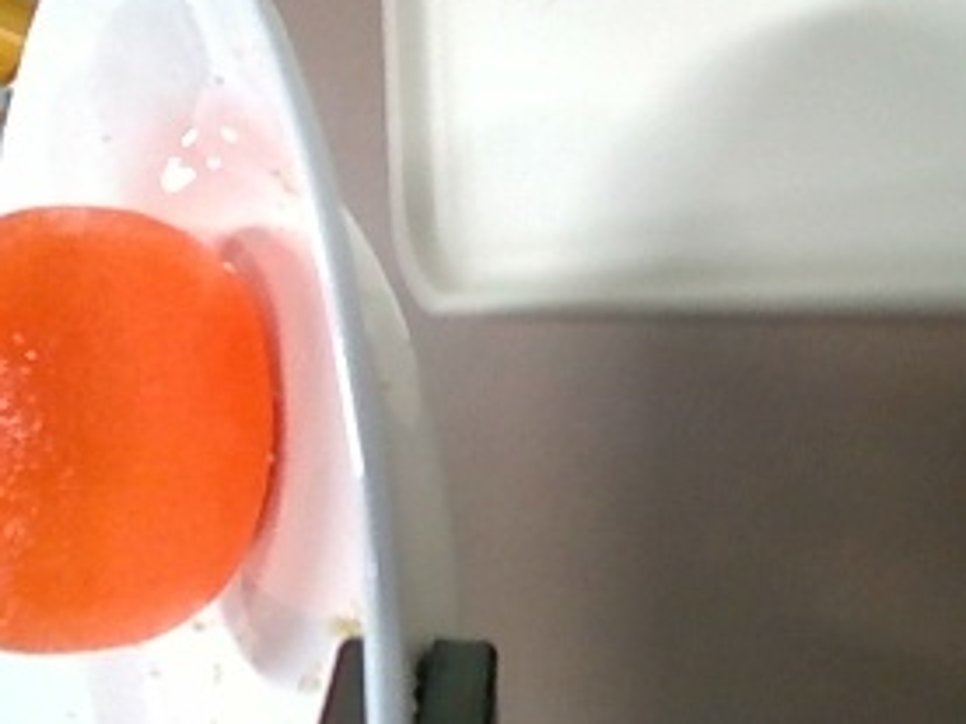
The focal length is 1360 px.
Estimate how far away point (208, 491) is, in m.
0.20
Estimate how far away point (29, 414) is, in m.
0.19
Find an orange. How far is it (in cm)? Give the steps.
Location: (89, 386)
Opposite edges: (80, 208), (80, 648)
Span in pixels = 648 − 208 = 440 px
Actual span ≈ 6.7 cm
Distance from the camera = focal length × actual span / span in pixels = 1360 × 6.7 / 440 = 20.7 cm
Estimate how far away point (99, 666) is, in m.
0.27
